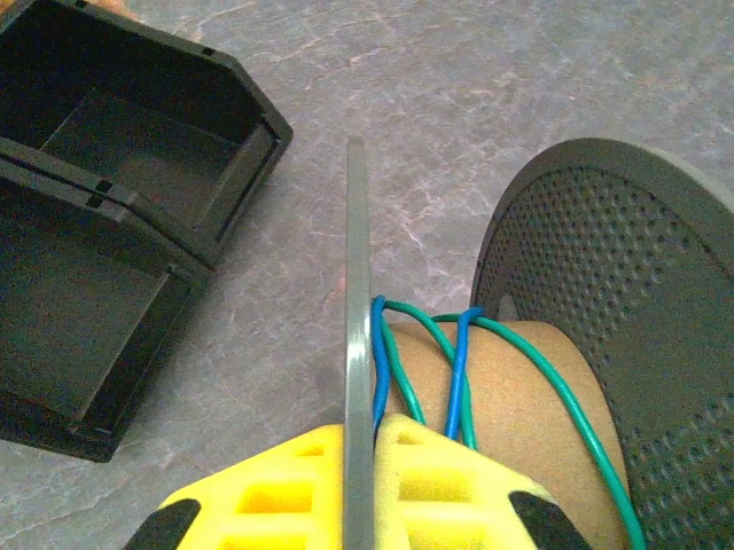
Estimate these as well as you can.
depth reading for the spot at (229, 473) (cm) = 7.1
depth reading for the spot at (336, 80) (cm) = 39.0
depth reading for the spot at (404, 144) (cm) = 37.1
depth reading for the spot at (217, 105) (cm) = 32.0
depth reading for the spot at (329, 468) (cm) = 7.1
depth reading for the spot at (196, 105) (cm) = 32.9
